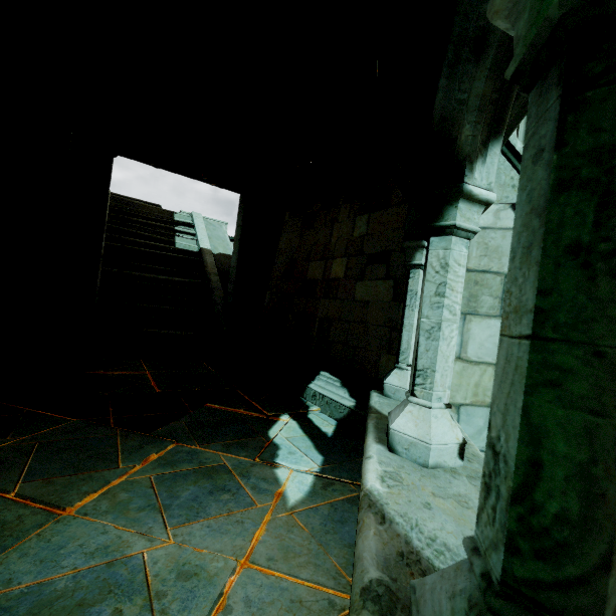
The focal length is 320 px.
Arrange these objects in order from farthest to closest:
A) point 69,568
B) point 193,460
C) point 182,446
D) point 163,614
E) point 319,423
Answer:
point 319,423 → point 182,446 → point 193,460 → point 69,568 → point 163,614

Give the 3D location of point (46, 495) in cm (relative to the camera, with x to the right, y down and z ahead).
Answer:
(-163, 117, 202)

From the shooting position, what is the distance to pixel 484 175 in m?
1.80

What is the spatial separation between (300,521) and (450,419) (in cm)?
119

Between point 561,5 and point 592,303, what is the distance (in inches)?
19.3

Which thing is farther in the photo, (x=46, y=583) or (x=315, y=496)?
(x=315, y=496)

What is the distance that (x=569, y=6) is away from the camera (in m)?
0.52

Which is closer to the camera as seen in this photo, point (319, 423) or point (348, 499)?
point (348, 499)

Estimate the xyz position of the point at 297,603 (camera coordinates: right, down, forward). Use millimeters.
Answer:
(-46, 1389, 1509)

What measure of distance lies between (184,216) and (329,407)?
9082 millimetres

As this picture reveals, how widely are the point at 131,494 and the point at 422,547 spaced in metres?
1.94

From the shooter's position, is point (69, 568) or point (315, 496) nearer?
point (69, 568)

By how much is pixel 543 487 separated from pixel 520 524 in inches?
3.0

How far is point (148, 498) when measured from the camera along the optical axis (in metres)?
2.14

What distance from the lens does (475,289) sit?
10.2 ft

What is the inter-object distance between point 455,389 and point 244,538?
88.9 inches

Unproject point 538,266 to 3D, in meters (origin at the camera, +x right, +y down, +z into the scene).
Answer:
(0.39, -0.07, 0.54)

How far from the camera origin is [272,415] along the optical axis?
395cm

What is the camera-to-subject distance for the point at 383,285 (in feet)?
13.8

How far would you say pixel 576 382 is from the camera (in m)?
0.49

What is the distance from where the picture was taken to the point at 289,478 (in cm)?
261

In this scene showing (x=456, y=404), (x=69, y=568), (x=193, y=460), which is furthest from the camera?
(x=456, y=404)

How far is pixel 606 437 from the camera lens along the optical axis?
46 cm
